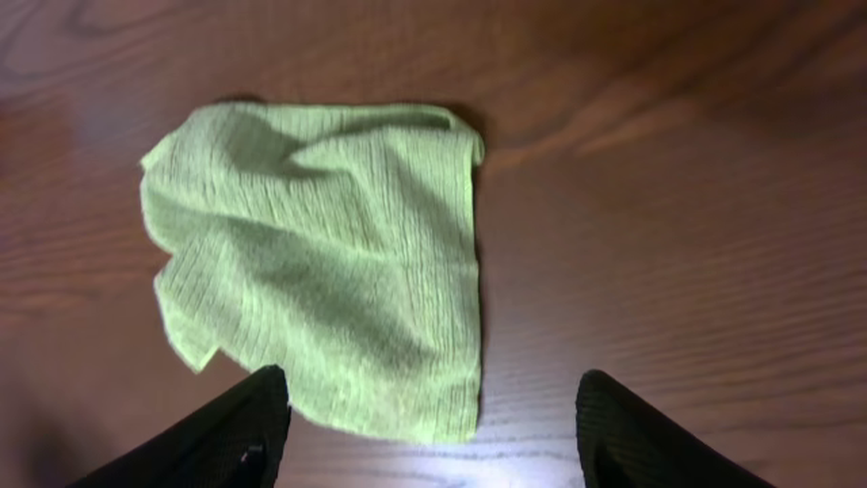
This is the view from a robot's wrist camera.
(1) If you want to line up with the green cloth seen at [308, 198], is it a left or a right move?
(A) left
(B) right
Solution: A
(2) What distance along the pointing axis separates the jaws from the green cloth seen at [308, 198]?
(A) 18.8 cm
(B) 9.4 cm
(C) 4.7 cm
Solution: A
